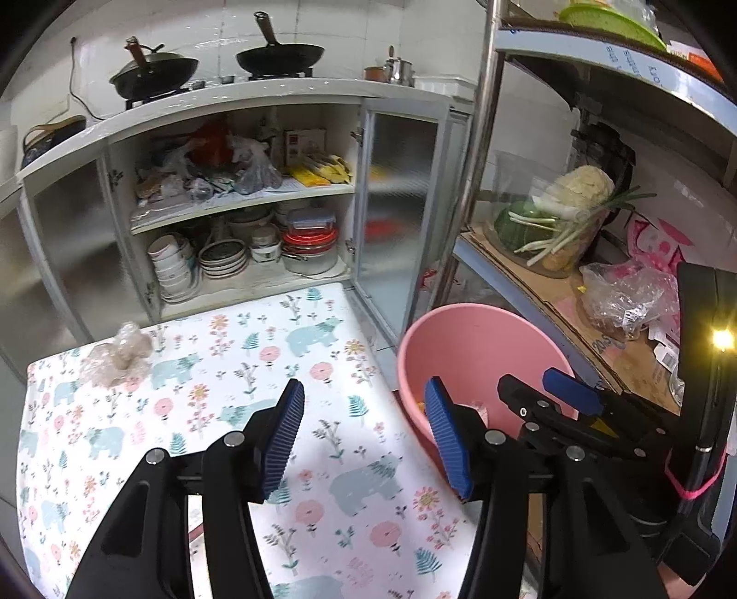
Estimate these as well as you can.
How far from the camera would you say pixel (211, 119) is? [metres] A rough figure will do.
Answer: 0.80 metres.
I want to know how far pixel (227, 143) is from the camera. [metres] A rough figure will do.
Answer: 0.77 metres.
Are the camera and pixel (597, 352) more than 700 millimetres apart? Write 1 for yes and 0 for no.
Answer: 0
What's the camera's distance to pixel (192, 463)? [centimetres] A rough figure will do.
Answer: 7 centimetres.
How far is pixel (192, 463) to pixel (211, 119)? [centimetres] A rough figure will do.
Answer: 122 centimetres.
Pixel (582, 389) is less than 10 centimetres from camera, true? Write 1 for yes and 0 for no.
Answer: 0
